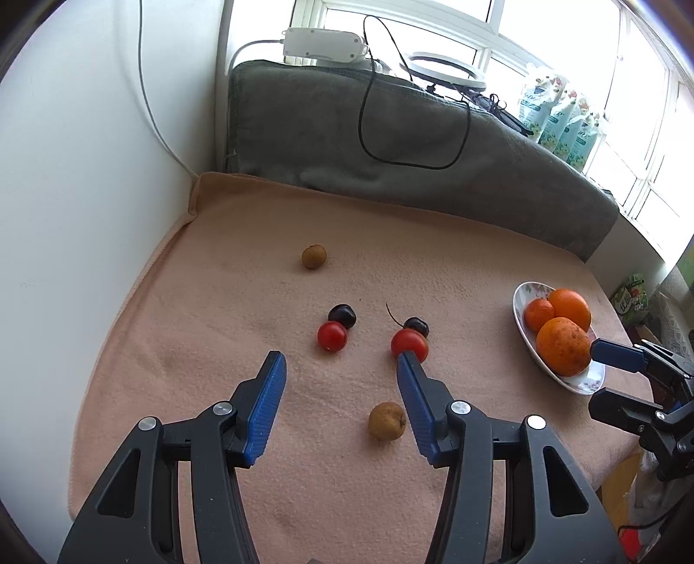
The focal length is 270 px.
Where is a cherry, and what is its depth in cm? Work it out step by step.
Pixel: (331, 333)
Edges: (332, 321), (332, 351)
Apparent size = 351 − 321 = 30 px
True size ≈ 2.5 cm
Depth = focal length × true size / apparent size = 270 × 2.5 / 30 = 22.5 cm
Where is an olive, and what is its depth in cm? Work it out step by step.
Pixel: (343, 314)
Edges: (331, 309), (356, 321)
Apparent size = √((356 − 331)² + (321 − 309)²) = 28 px
True size ≈ 2.4 cm
Depth = focal length × true size / apparent size = 270 × 2.4 / 28 = 23.1 cm
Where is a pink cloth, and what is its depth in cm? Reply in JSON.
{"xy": [227, 292], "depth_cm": 24.3}
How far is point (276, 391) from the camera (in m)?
0.101
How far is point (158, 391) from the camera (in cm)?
16.0
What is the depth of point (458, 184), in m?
0.349
